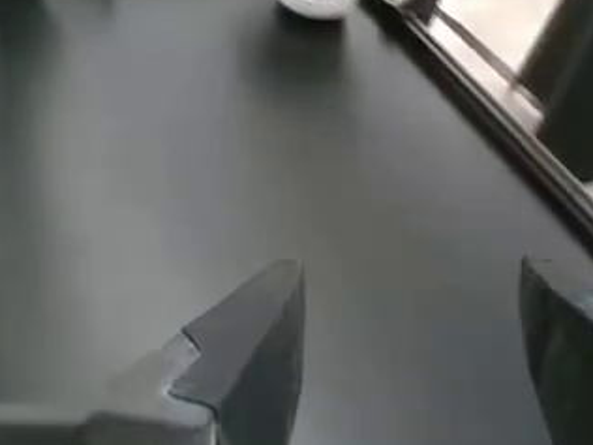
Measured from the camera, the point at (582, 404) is 78 mm away.
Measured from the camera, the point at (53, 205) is 453 mm away.
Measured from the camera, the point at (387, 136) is 571 mm away.
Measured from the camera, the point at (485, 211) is 527 mm away.
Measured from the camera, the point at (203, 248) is 450 mm away.
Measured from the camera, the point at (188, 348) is 74 mm away.
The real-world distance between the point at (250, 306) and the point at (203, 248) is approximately 371 mm.
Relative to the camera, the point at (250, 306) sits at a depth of 85 mm.
